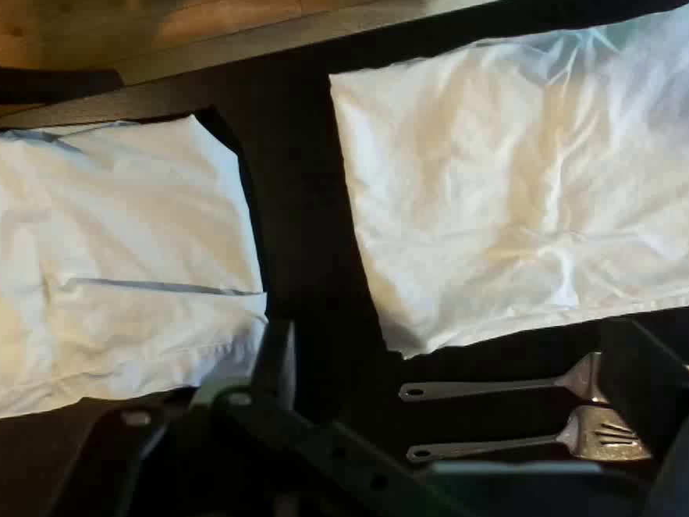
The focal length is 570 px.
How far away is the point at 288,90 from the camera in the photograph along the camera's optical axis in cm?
46.3

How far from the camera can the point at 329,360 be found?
0.528 metres

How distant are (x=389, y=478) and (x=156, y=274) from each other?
441 millimetres

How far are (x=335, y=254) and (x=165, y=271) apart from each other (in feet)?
0.484

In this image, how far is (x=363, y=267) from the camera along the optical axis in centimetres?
50.5

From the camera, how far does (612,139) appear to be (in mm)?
458

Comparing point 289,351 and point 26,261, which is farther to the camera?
point 26,261

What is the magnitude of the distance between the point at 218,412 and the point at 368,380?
0.434m

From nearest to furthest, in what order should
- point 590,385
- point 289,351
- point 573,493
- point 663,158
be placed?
1. point 573,493
2. point 289,351
3. point 663,158
4. point 590,385

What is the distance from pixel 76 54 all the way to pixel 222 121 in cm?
92.2

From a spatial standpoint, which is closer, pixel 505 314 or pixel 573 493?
pixel 573 493

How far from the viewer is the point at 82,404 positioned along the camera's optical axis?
534 mm

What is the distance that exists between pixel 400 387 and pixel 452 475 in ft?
1.482

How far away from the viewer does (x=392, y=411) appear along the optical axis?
1.788 feet

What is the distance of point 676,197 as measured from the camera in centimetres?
46.7

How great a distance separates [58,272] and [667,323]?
0.550 meters

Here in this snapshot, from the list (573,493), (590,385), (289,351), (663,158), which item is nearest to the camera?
(573,493)

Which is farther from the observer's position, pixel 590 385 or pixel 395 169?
pixel 590 385

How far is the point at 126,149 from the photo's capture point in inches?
18.37

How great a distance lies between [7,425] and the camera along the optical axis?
1.766ft

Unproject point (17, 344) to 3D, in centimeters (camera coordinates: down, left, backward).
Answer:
(7.6, 28.8, -50.2)

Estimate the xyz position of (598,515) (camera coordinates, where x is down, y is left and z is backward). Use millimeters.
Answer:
(39, -38, -86)

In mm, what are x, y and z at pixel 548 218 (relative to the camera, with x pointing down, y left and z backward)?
(-34, -171, -481)
